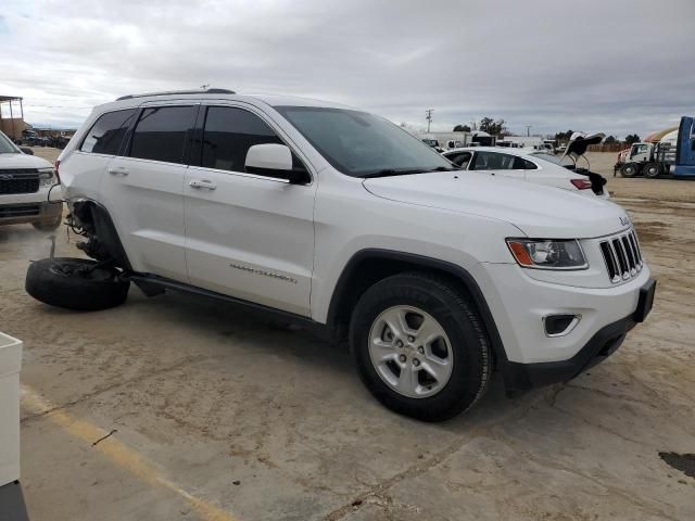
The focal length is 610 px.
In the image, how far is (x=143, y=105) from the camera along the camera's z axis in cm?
513

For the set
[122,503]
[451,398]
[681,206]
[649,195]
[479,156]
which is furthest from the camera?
[649,195]

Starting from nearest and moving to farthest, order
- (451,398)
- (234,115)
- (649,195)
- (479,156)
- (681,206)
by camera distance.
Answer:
(451,398)
(234,115)
(479,156)
(681,206)
(649,195)

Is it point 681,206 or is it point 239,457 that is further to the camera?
point 681,206

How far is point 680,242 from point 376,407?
8679 mm

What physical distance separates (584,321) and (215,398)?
2.20 m

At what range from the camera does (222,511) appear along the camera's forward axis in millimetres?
2645

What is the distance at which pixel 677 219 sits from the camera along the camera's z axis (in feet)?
45.3

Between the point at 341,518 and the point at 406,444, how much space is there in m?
0.73

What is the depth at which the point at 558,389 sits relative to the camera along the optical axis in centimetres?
405

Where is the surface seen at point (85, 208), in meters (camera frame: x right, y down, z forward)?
(-2.30, -0.45, 5.33)

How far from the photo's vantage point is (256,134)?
4.24 m

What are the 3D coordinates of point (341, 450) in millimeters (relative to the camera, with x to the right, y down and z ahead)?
(-31, 995, 3172)

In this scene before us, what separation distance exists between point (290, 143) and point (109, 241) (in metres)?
2.14

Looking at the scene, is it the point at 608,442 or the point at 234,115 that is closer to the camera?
the point at 608,442

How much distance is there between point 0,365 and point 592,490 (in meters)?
2.57

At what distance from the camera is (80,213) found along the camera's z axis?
537 cm

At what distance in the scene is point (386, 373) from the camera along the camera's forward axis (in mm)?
3547

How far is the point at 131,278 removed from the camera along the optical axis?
203 inches

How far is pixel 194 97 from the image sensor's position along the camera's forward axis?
4.73 metres

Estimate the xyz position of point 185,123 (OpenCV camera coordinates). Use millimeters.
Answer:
(-1256, -1063, 4699)

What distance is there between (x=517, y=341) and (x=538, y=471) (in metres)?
0.66
